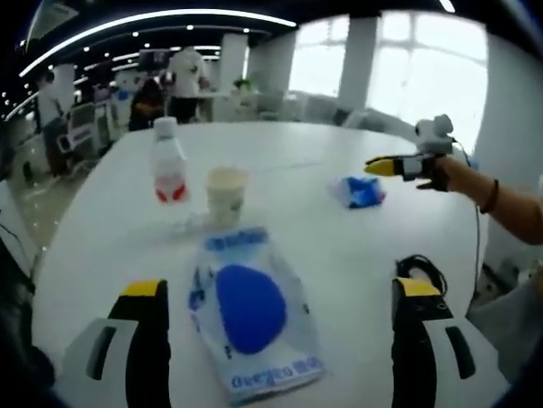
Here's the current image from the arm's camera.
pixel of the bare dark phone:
bare dark phone not found
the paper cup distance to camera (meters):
0.27
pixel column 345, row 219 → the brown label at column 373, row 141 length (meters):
not in view
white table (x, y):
column 344, row 260
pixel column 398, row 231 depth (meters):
0.34
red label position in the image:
column 177, row 194
